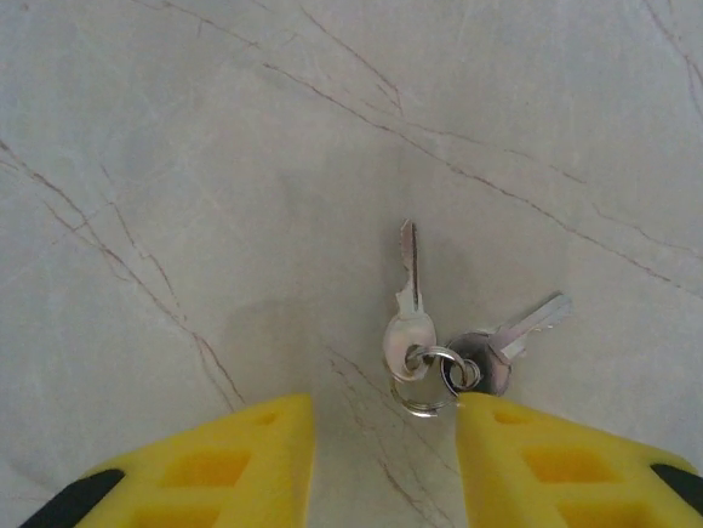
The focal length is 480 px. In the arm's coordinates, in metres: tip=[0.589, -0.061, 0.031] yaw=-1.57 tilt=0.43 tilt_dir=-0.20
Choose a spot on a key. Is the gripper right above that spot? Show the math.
Key: at (412, 297)
Going straight down, the gripper lands at: (383, 411)
Error right in the picture ~ 0.006 m
Error up in the picture ~ 0.024 m
Picture right, in the arm's axes = (cos(yaw), sin(yaw)) = (cos(-1.57), sin(-1.57)) = (0.001, -1.000)
Picture up, in the arm's axes = (-sin(yaw), cos(yaw)) = (1.000, 0.001)
Move = error right * picture right + error up * picture up = 0.006 * (0.001, -1.000) + 0.024 * (1.000, 0.001) = (0.024, -0.006) m
Target = tip + move = (0.589, -0.061) + (0.024, -0.006) = (0.613, -0.067) m
Length of the move = sqrt(0.024**2 + (-0.006)**2) = 0.025 m
Lined up (within 0.02 m)? 0.025 >= 0.02, so no
